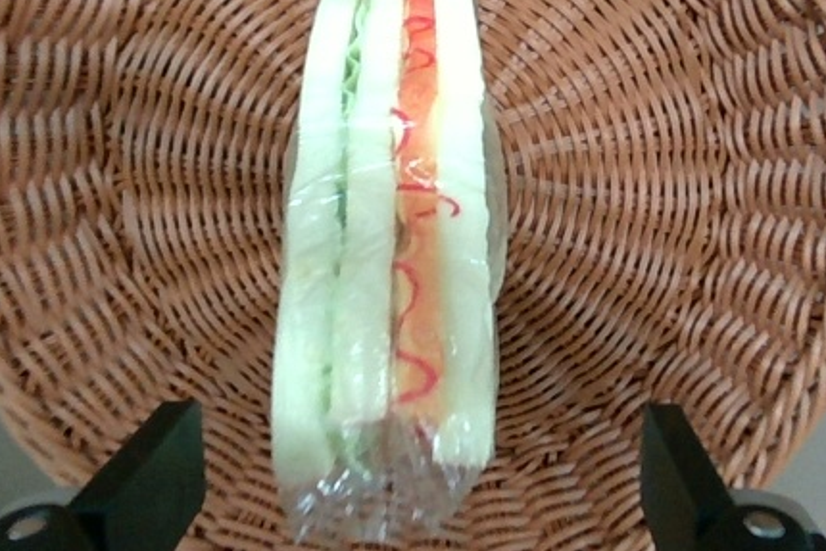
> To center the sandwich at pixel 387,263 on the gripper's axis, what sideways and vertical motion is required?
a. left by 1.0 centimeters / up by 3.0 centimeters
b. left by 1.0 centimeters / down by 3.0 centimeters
a
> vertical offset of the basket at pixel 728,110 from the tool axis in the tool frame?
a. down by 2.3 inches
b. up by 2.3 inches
b
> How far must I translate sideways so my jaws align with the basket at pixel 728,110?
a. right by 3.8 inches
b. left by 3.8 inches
a
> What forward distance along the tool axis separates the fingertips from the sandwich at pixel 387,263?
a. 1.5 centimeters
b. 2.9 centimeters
a
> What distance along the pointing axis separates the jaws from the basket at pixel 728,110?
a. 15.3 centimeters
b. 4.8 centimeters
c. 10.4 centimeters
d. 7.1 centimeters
c
